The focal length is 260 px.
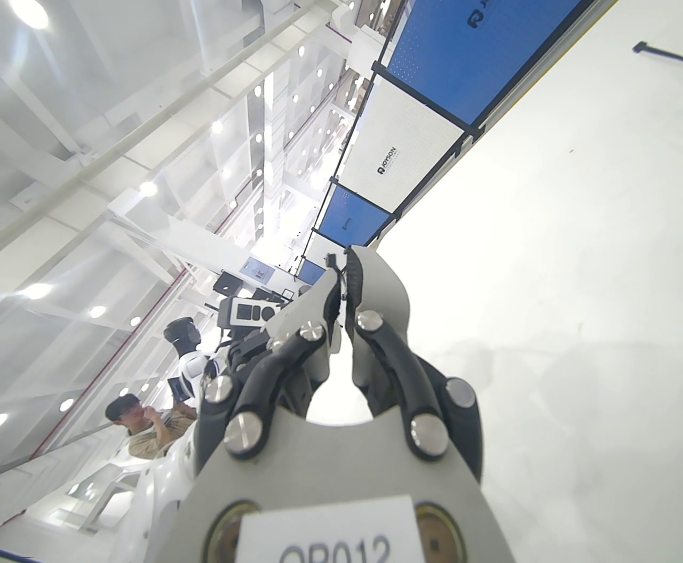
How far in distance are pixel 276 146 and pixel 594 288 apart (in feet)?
29.490

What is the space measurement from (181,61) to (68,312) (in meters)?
6.753

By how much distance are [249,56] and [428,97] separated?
6692 mm

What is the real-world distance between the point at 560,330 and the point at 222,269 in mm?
6199

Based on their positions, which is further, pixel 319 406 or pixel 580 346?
pixel 319 406

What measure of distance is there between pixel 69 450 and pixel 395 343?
1118.8cm

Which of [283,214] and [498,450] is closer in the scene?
[498,450]

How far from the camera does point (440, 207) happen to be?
1.476ft

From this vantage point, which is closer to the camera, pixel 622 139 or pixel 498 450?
pixel 498 450

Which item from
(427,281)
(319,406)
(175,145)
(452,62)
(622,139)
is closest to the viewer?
(622,139)

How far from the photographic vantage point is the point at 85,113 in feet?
15.920

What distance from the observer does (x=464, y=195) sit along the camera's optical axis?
1.247 feet

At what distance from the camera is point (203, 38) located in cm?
566.3

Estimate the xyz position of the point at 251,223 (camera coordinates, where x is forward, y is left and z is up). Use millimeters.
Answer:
(8194, 3230, 1537)

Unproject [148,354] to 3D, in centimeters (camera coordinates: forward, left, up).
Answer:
(815.4, 684.5, -298.6)

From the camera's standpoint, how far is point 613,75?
218mm

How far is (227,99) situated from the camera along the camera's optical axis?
232.77 inches

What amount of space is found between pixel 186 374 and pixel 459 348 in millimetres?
1662

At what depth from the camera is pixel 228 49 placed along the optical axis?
6.178 meters

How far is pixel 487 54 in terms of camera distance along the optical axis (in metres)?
1.703

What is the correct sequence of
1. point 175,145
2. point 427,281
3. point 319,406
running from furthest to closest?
point 175,145, point 319,406, point 427,281

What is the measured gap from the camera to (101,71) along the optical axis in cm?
468.7

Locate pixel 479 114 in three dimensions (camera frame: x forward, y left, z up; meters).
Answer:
(2.015, -1.119, 1.289)
